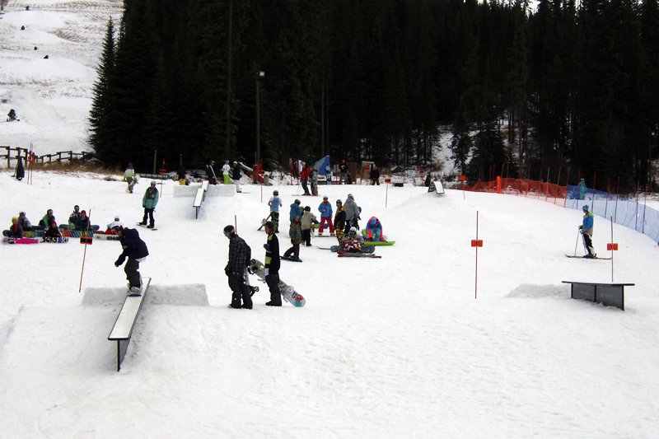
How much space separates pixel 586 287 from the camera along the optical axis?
46.8ft

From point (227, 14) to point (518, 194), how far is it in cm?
2464

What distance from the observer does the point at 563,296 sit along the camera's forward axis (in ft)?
48.5

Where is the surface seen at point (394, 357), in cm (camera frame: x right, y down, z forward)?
(100, 213, 1132)

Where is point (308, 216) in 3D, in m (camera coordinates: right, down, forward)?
(-0.67, -0.11, 23.47)

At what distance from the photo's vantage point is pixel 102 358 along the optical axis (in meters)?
10.8

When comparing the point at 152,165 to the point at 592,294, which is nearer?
the point at 592,294

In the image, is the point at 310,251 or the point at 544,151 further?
the point at 544,151

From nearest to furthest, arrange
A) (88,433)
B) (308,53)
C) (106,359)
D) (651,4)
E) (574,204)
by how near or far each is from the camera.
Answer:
(88,433) → (106,359) → (574,204) → (308,53) → (651,4)

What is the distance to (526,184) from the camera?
1608 inches

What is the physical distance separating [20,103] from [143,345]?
238ft

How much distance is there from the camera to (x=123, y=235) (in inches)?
520

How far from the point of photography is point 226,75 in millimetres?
51094

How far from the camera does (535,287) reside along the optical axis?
1524cm

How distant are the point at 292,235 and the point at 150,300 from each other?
8882 millimetres

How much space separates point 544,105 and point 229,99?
38.1m

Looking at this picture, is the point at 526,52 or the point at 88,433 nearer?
the point at 88,433

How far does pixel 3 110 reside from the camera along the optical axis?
72125mm

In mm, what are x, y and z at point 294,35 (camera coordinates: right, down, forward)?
(-2970, -15654, 62062)

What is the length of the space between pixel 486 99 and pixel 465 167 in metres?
6.72

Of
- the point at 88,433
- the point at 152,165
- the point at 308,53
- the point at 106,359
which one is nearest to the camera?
the point at 88,433

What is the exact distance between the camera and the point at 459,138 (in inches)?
2904

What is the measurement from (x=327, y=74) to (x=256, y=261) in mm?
62984
